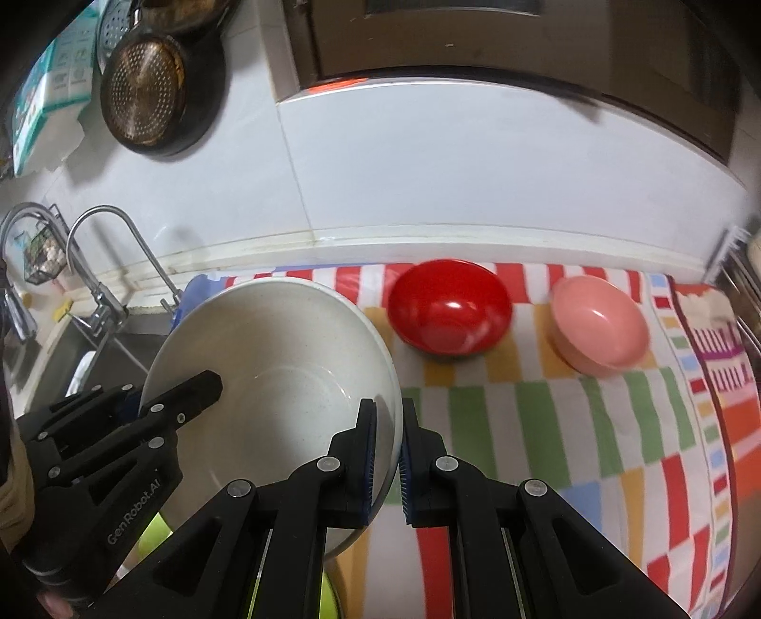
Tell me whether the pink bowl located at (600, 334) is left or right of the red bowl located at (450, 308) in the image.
Right
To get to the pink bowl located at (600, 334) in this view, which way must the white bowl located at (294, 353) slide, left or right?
Right
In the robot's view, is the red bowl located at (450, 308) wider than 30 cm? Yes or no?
No
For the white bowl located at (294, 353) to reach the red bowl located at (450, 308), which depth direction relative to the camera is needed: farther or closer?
Farther
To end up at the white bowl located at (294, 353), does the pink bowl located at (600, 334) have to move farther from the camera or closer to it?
Closer
